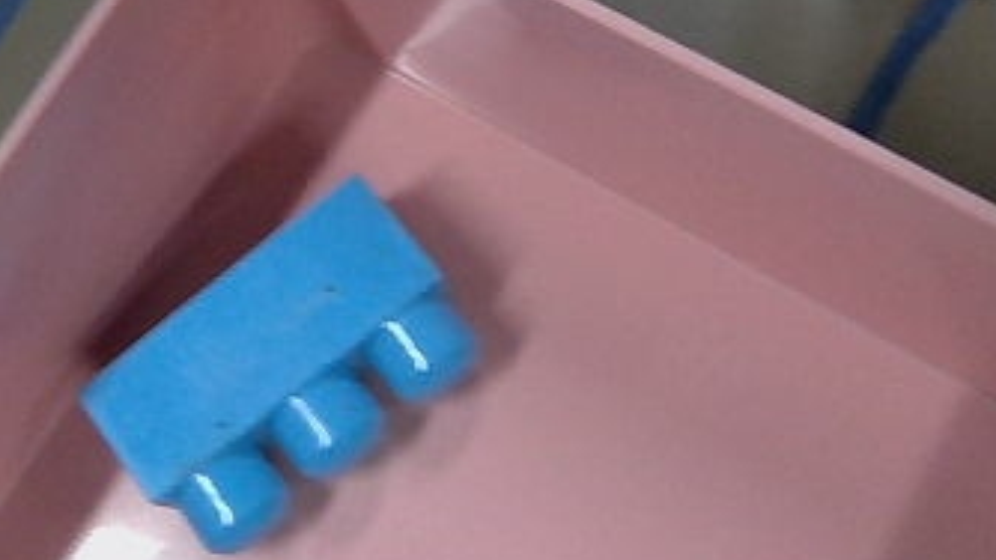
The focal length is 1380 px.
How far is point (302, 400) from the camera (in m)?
0.353
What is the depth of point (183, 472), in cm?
35.3
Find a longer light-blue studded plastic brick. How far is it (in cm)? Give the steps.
Location: (254, 367)
Edges: (141, 486), (427, 257)
Apparent size = sqrt((427 - 141)**2 + (486 - 257)**2) = 366 px
Actual size ~ 9.4 cm
Depth = focal length * actual size / apparent size = 1380 * 9.4 / 366 = 35.4 cm
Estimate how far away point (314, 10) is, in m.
0.393
